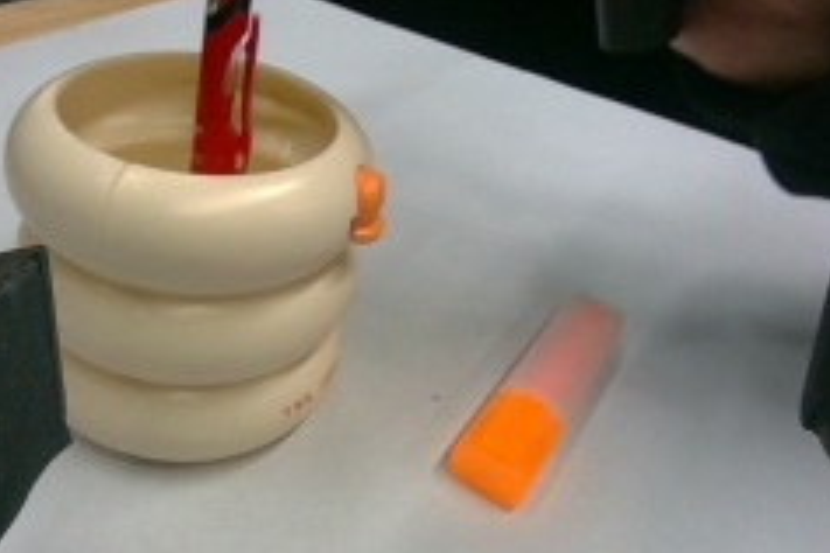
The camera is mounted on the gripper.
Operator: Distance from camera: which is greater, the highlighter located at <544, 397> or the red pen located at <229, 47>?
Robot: highlighter
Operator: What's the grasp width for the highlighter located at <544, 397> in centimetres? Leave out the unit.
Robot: 2.7
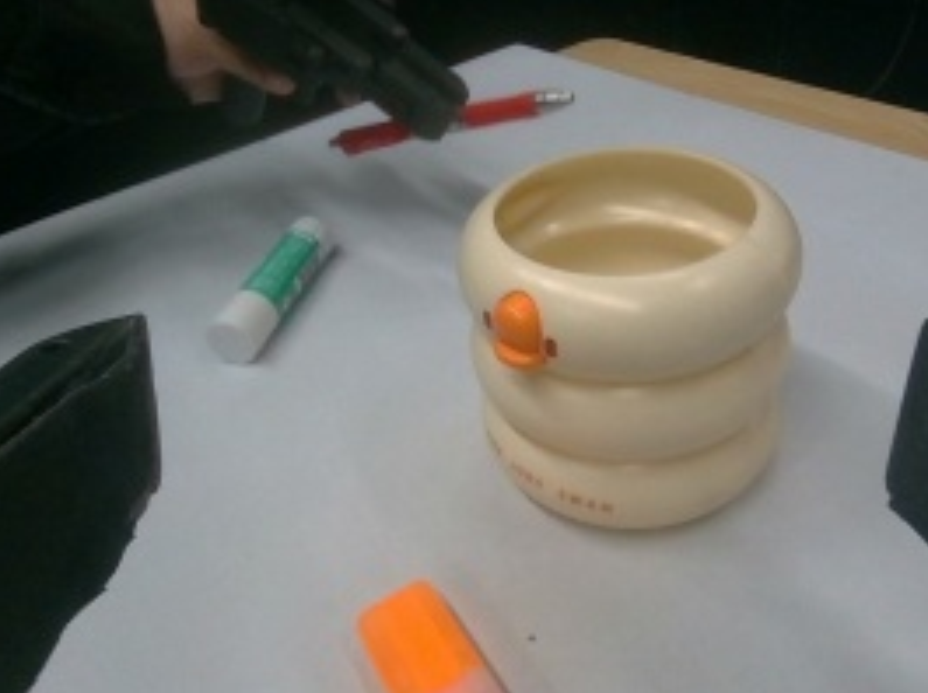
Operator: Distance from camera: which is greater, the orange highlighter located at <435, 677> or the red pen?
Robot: red pen
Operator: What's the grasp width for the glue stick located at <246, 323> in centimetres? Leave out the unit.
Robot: 2.7
